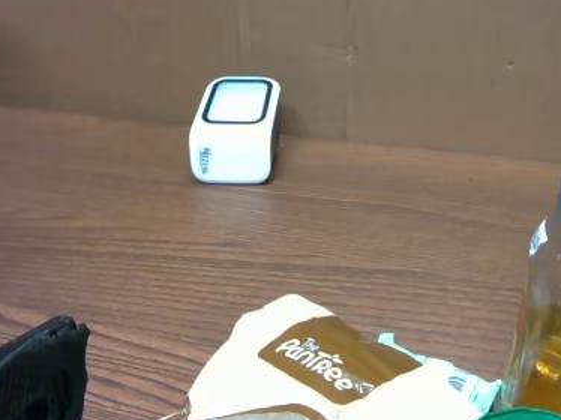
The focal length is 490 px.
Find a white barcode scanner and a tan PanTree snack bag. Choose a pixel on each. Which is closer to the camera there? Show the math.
White barcode scanner: at (234, 131), depth ≈ 52.3 cm
Tan PanTree snack bag: at (297, 380), depth ≈ 24.1 cm
Depths: 24.1 < 52.3
Closer: tan PanTree snack bag
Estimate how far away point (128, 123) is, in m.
0.716
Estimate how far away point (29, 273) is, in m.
0.400
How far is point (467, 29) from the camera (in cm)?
56.0
